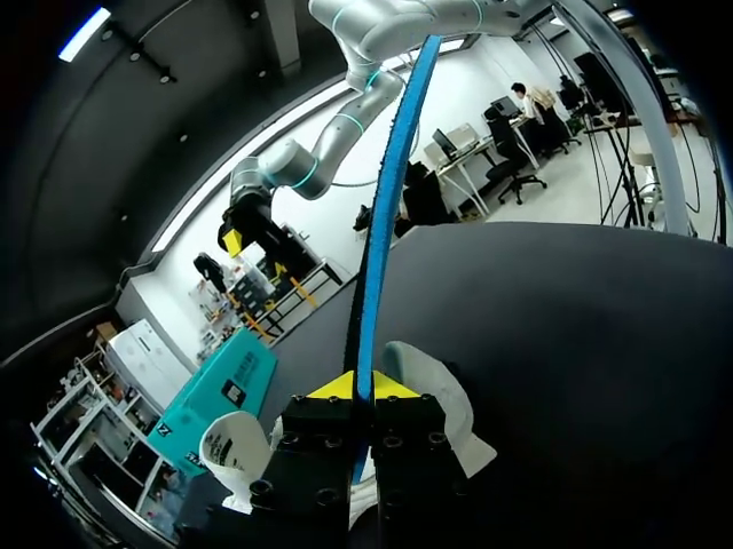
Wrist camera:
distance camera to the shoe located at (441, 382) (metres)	0.12
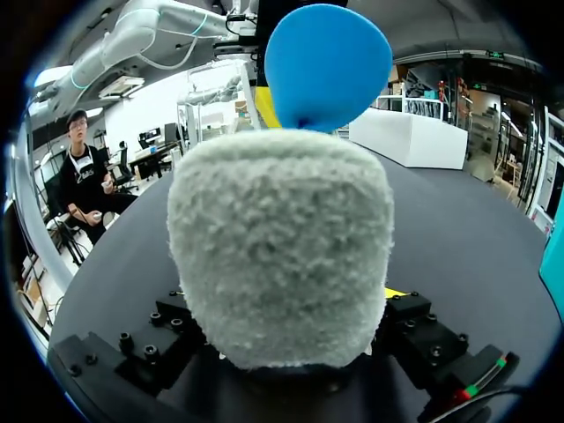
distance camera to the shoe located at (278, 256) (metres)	0.04
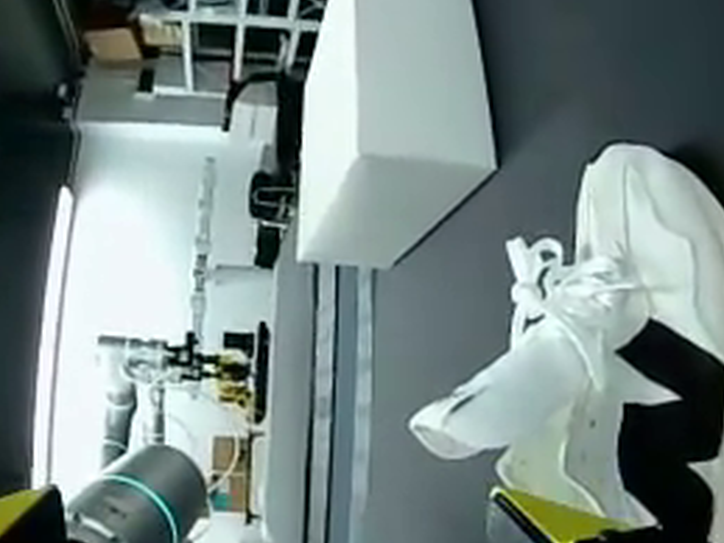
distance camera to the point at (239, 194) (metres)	4.56
